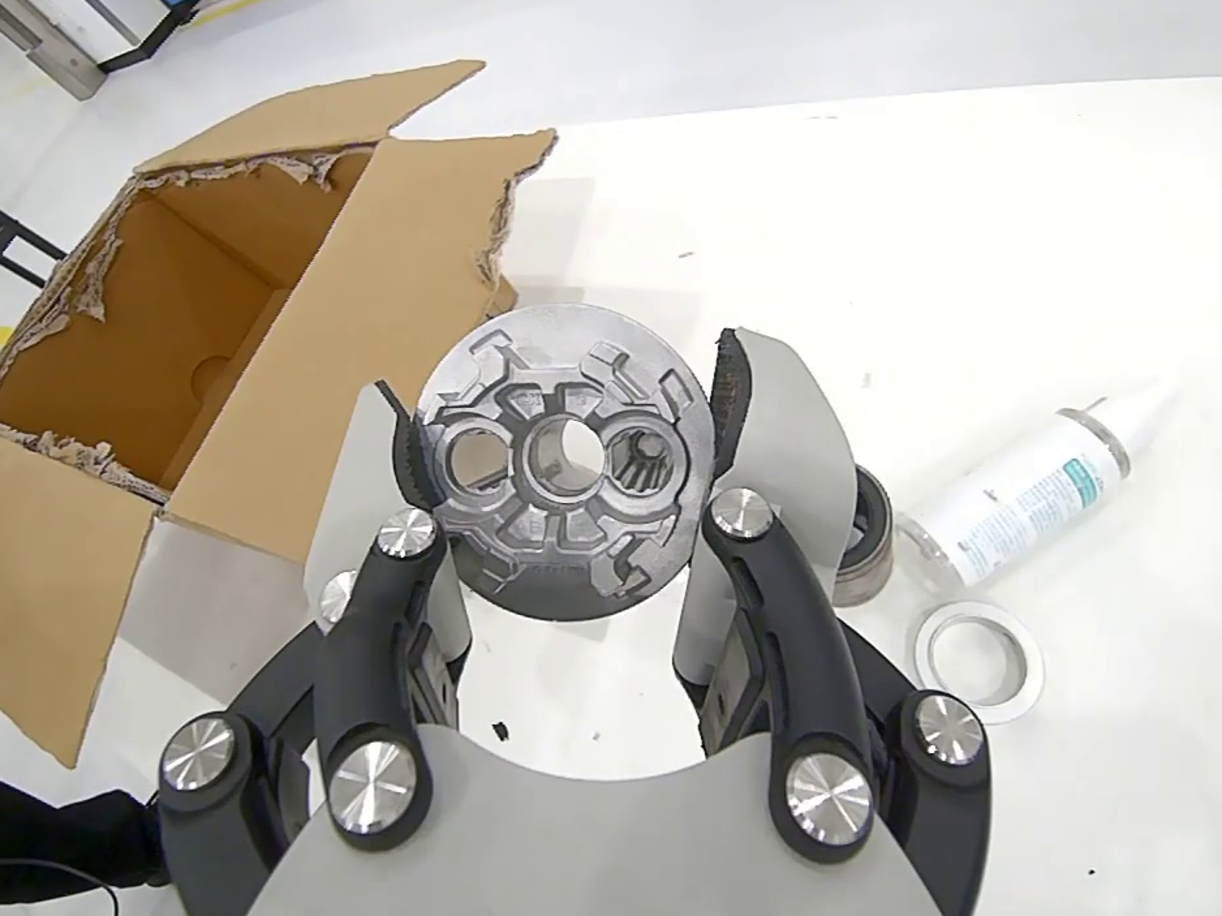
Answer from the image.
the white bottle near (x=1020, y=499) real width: 0.040 metres
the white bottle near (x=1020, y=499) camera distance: 0.261 metres
